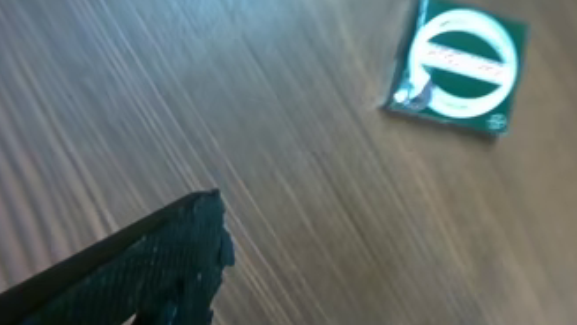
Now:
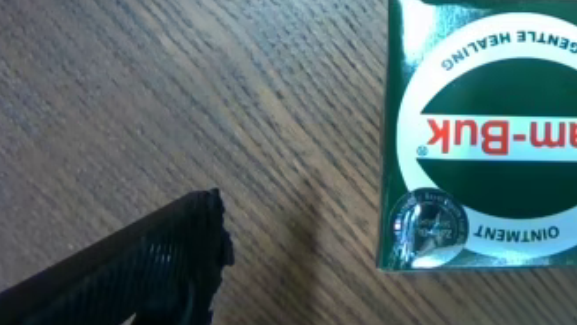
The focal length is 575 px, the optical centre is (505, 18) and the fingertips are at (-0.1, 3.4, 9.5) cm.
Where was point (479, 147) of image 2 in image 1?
[444, 63]
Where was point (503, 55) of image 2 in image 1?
[462, 28]
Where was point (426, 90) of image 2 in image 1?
[429, 33]
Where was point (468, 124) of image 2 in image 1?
[443, 51]
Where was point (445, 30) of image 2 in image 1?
[441, 11]
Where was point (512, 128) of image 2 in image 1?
[459, 58]
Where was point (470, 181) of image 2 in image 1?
[437, 76]
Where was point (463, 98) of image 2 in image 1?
[443, 40]
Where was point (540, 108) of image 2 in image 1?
[472, 52]
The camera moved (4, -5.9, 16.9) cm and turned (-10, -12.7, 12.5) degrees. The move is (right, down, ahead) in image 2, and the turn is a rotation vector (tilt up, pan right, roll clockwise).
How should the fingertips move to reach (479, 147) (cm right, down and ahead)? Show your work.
Same point in image 1: (444, 63)
Lens distortion: small
With the camera's turn undone = (444, 63) rotated by (10, 12.7, -12.5) degrees = (572, -39)
Disparity in y = -39 − 147 = -186 px
Pixels from centre = -39 − 18 = -57 px
Depth = (focal length × move down − pixels from centre × move ahead) / disparity = (575 × (-5.9) − (-57) × 16.9) / (-186) = (-3392.5 − (-963.3)) / (-186) = -2429.2 / (-186) = 13.1 cm
Right of the camera = (x − centre x) × depth / focal length = (479 − 505) × 13.1 / 575 = -0.6 cm
Down from the camera = (y − centre y) × depth / focal length = (147 − 18) × 13.1 / 575 = 2.9 cm
Offset = (right, down, depth) − fingertips = (-0.6, 2.9, 13.1) − (-0.1, 3.4, 9.5) = (-0.5, -0.5, 3.6) cm
Between the fingers? no
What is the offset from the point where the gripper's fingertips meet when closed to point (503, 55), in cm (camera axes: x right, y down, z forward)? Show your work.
Same point in image 1: (462, 28)
Lens distortion: small
With the camera's turn undone = (462, 28) rotated by (10, 12.7, -12.5) degrees = (582, -78)
Disparity in y = -78 − 55 = -133 px
Pixels from centre = -78 − 18 = -96 px
Depth = (focal length × move down − pixels from centre × move ahead) / disparity = (575 × (-5.9) − (-96) × 16.9) / (-133) = (-3392.5 − (-1622.4)) / (-133) = -1770.1 / (-133) = 13.3 cm
Right of the camera = (x − centre x) × depth / focal length = (503 − 505) × 13.3 / 575 = 0.0 cm
Down from the camera = (y − centre y) × depth / focal length = (55 − 18) × 13.3 / 575 = 0.9 cm
Offset = (right, down, depth) − fingertips = (0.0, 0.9, 13.3) − (-0.1, 3.4, 9.5) = (0.1, -2.5, 3.8) cm
Between the fingers? no
